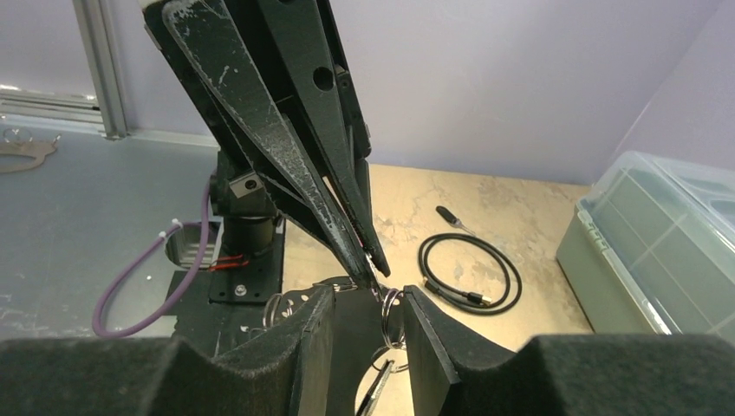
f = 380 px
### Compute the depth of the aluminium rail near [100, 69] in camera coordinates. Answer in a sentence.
The depth of the aluminium rail near [100, 69] is 59.1 cm.

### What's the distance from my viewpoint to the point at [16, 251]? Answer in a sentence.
The point at [16, 251] has a depth from the camera of 43.8 cm.

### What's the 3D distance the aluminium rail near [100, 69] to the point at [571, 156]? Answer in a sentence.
The Euclidean distance from the aluminium rail near [100, 69] to the point at [571, 156] measures 93.5 cm.

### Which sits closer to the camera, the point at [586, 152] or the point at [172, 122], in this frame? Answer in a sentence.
Of the point at [586, 152] and the point at [172, 122], the camera is closer to the point at [172, 122].

